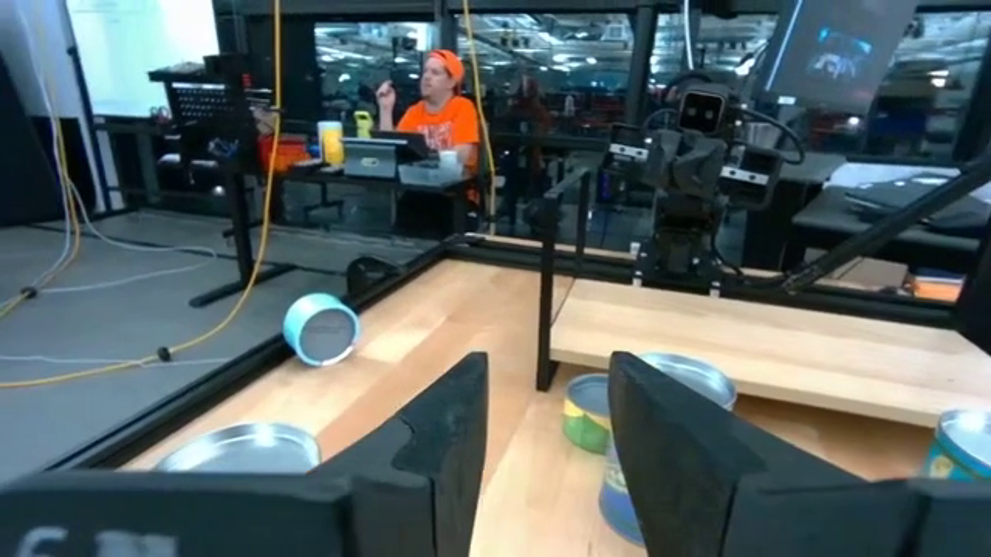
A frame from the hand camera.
| TCP to the small can at [586, 401] along tool axis | 10 in |
| lateral gap to the small can at [586, 401] | right 2 in |
